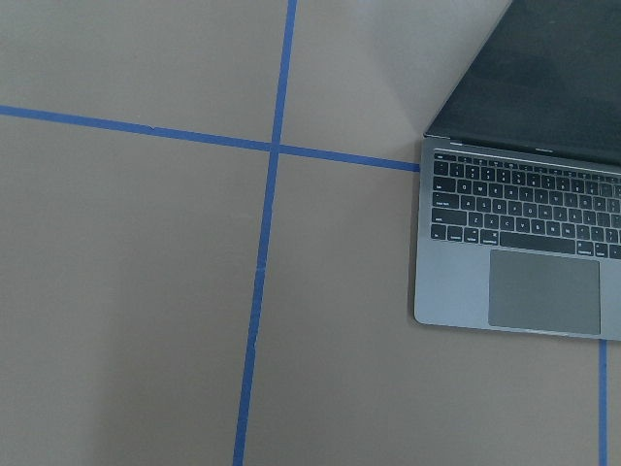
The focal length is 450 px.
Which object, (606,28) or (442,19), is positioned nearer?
(606,28)

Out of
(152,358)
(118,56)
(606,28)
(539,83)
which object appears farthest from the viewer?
(118,56)

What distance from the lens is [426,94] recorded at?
540 mm

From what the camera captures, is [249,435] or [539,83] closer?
[539,83]

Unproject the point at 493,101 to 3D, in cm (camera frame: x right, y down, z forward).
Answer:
(18.4, -13.4, 45.3)

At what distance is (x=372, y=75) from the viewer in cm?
53.5

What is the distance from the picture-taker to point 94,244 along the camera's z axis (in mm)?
466

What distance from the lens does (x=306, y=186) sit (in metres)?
0.504

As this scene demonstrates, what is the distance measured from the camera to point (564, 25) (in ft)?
1.150

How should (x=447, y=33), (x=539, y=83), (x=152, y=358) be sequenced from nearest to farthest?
(x=539, y=83), (x=152, y=358), (x=447, y=33)

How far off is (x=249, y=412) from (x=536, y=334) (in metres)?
0.328

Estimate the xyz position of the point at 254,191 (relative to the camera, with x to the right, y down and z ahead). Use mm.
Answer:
(-61, -47, 496)

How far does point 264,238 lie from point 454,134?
0.249 m

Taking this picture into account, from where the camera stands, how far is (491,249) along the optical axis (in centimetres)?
51.1

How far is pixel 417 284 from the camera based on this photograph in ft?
1.624

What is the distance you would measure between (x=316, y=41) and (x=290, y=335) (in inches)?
13.46

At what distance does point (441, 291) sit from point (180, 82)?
37.2cm

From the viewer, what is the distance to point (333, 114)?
0.522m

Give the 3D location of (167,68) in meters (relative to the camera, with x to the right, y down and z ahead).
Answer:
(-0.160, -0.187, 0.505)

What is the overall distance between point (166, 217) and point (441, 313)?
31.5 cm

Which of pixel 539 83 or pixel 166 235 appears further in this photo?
pixel 166 235

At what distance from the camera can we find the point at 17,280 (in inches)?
17.78

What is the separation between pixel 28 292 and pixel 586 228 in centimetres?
61.6
